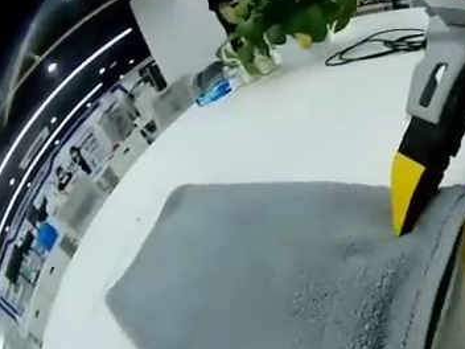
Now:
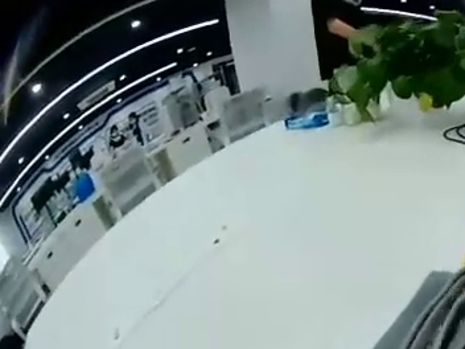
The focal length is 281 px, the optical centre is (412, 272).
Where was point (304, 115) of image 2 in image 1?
[209, 89]
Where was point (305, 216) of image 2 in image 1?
[193, 172]
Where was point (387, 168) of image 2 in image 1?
[262, 108]
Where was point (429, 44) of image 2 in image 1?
out of view
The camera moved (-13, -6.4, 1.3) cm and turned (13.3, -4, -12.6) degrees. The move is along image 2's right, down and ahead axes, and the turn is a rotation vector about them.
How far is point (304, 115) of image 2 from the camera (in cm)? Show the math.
In image 1: (209, 89)
Lens distortion: too large to triangulate
Depth ≈ 68.9 cm
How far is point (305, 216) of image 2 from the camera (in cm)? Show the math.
In image 1: (193, 172)
Lens distortion: too large to triangulate
Depth ≈ 33.9 cm
